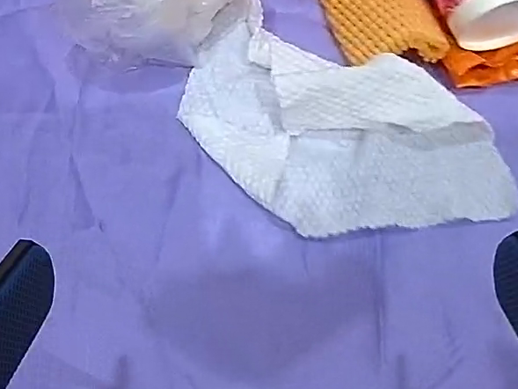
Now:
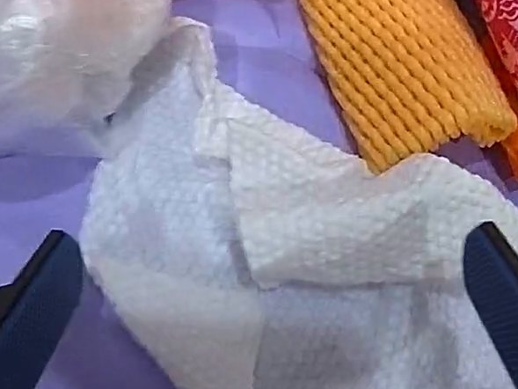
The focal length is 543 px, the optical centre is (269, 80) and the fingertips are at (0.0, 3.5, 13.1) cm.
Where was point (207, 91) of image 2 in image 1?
[256, 33]
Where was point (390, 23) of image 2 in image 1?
out of view
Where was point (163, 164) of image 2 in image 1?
[229, 71]
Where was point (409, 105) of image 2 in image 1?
[376, 32]
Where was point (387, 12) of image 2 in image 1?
out of view
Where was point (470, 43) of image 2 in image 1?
[420, 2]
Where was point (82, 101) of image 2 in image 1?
[186, 27]
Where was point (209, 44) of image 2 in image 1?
[258, 3]
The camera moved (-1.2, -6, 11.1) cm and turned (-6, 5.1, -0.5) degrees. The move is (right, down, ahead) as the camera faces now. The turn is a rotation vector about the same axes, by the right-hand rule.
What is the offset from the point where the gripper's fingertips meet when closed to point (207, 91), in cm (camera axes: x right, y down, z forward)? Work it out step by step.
Same point in image 1: (256, 33)
Lens distortion: small
Corrected for the turn = (256, 33) rotated by (6, -5.1, 0.5) degrees = (207, -26)
Parallax in y = -26 − 91 = -117 px
Pixels from centre = -26 − 80 = -106 px
Depth = (focal length × move down − pixels from centre × move ahead) / parallax = (543 × (-6) − (-106) × 11.1) / (-117) = (-3258 − (-1176.6)) / (-117) = -2081.4 / (-117) = 17.8 cm
Right of the camera = (x − centre x) × depth / focal length = (207 − 269) × 17.8 / 543 = -2.0 cm
Down from the camera = (y − centre y) × depth / focal length = (91 − 80) × 17.8 / 543 = 0.4 cm
From the fingertips = (right, down, depth) − fingertips = (-2.0, 0.4, 17.8) − (0.0, 3.5, 13.1) = (-2.0, -3.1, 4.7) cm
Between the fingers? no
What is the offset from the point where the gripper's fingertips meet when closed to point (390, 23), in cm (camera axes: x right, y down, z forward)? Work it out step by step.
Same point in image 1: out of view, so can't triangulate
Estimated depth ≈ 18.0 cm
Right of the camera = (x − centre x) × depth / focal length = (390 − 269) × 18.0 / 543 = 4.0 cm
Down from the camera = (y − centre y) × depth / focal length = (23 − 80) × 18.0 / 543 = -1.9 cm
From the fingertips = (right, down, depth) − fingertips = (4.0, -1.9, 18.0) − (0.0, 3.5, 13.1) = (4.0, -5.4, 4.9) cm
Between the fingers? no
